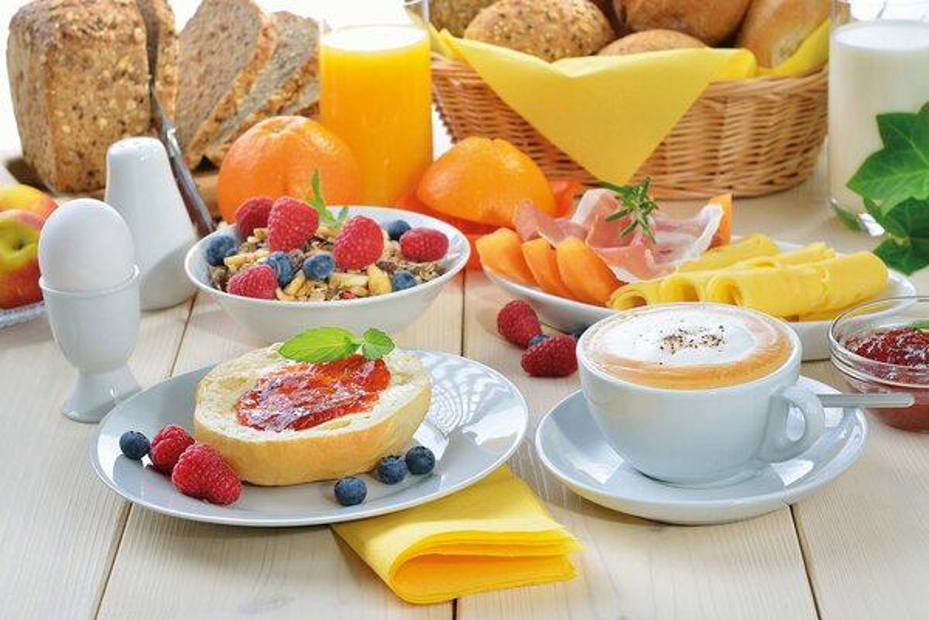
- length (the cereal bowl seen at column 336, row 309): 15 centimetres.
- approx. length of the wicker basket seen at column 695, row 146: 26 centimetres.
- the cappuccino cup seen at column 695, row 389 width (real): 12 centimetres.
